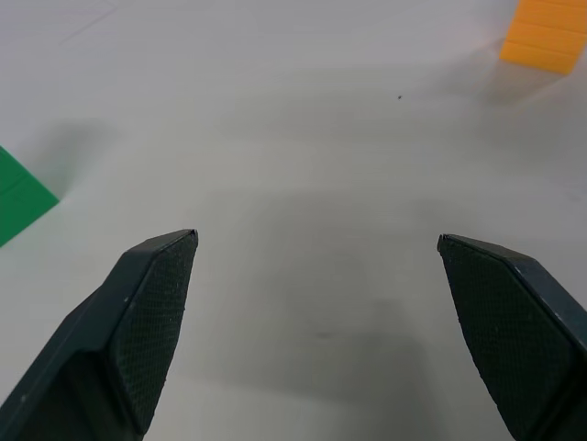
Could you tell me how far apart point (478, 298) and point (40, 192) really are in millimetres? A string stretched from point (478, 298) to point (40, 192) would measure 199 millimeters.
How far back from the lens is point (158, 333) in millimetres? Point (158, 333) appears at a camera distance of 72 millimeters.
How far does the camera sit from point (581, 44) in millimetres? Looking through the camera, point (581, 44) is about 170 millimeters away.
